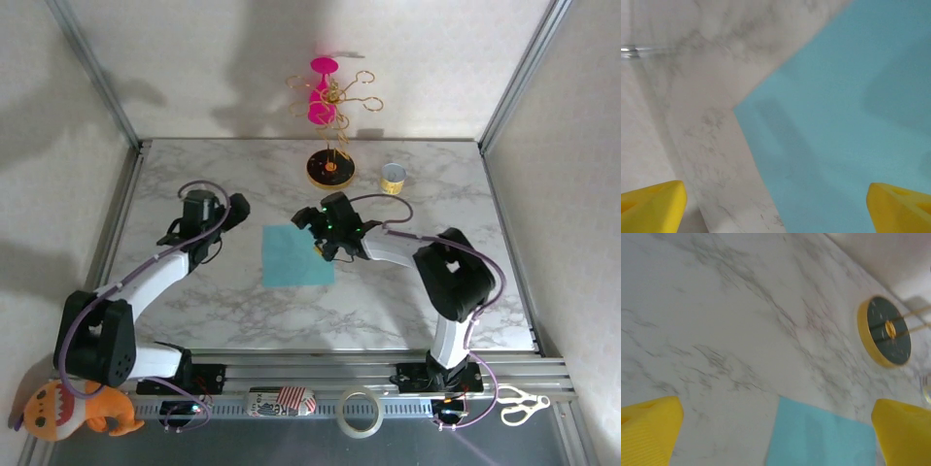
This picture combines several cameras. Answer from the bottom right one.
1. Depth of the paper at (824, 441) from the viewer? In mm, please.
261 mm
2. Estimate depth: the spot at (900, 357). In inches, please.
15.0 in
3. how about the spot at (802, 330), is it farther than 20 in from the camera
nope
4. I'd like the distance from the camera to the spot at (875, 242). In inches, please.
15.1 in
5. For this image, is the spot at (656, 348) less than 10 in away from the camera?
yep
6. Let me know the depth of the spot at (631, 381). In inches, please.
6.8 in
